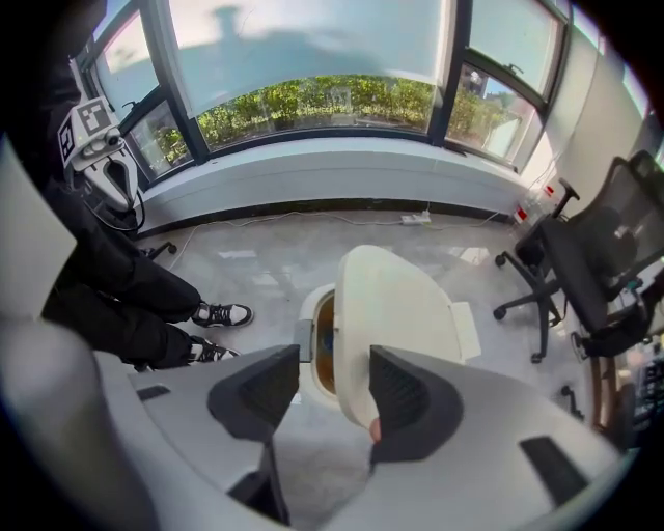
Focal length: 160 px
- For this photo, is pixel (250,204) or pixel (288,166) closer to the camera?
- pixel (288,166)
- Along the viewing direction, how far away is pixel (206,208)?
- 91.0 centimetres
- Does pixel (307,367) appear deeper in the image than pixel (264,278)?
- no
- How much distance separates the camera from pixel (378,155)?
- 66.4 centimetres
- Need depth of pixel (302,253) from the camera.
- 82.4 centimetres
